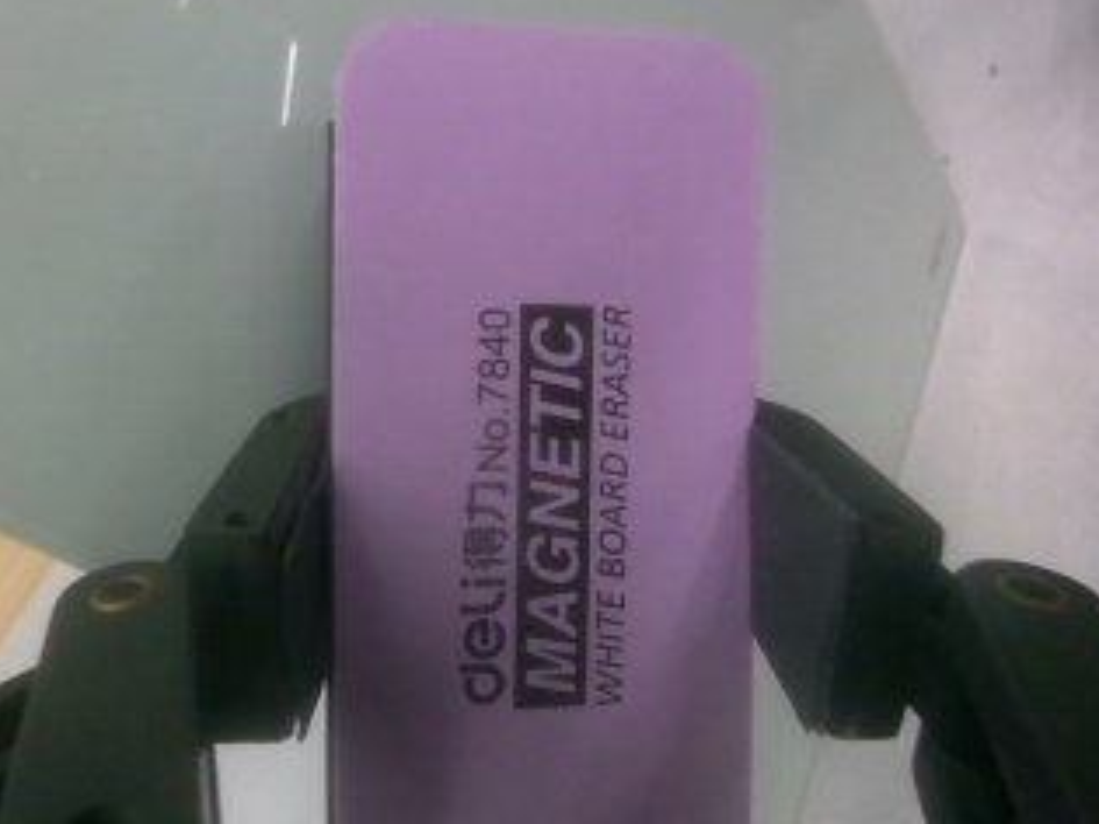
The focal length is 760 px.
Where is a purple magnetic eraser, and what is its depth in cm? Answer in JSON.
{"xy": [546, 151], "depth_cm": 8.1}
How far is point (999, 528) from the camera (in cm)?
21.0
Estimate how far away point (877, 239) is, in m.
0.211
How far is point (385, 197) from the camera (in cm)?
8.0
